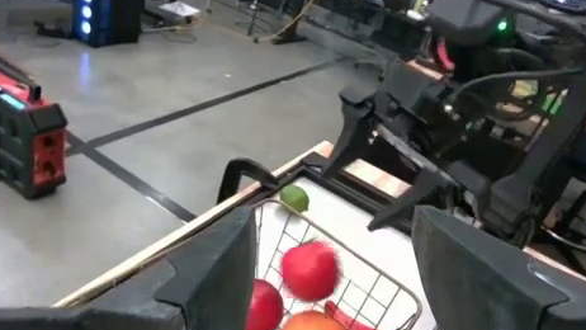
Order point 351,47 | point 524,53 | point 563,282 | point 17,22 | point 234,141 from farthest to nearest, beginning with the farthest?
1. point 351,47
2. point 17,22
3. point 234,141
4. point 524,53
5. point 563,282

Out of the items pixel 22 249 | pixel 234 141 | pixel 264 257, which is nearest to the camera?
pixel 264 257

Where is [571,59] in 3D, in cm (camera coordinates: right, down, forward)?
(26.0, -9.9, 37.5)

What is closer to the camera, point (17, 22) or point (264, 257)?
point (264, 257)

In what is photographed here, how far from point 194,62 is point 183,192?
1.89 metres

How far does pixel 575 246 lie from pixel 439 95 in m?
2.80

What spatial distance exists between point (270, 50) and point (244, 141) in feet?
7.16

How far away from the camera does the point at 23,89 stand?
164.7 cm

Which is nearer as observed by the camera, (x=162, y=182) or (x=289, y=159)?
(x=162, y=182)

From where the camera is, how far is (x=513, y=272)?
69 millimetres

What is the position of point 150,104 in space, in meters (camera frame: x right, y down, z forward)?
(-0.958, -0.406, 2.756)

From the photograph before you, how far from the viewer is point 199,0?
17.192ft

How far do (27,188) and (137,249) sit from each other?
523 millimetres

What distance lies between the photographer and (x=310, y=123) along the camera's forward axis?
325.8 cm

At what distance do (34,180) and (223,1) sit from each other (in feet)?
14.35

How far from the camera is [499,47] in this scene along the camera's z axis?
0.35 m

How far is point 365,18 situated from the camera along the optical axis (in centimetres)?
511.0

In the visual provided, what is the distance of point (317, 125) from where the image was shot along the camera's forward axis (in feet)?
10.75

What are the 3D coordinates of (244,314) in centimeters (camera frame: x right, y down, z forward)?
(-1.1, 3.3, 9.2)

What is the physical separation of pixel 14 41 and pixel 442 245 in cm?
363.6

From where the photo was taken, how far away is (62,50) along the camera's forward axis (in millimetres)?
3057

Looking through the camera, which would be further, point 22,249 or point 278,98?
point 278,98

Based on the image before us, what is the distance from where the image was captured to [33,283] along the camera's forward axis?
4.626ft
